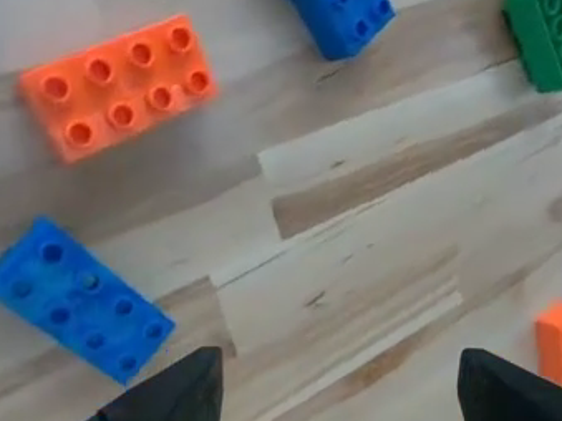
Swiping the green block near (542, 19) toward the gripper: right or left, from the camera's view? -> Left.
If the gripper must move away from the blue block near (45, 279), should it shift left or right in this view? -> Right.
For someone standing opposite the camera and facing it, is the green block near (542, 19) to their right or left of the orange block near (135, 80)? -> Left.
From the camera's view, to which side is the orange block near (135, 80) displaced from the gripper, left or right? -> Left.
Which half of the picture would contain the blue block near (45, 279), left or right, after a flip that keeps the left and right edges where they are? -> Left.
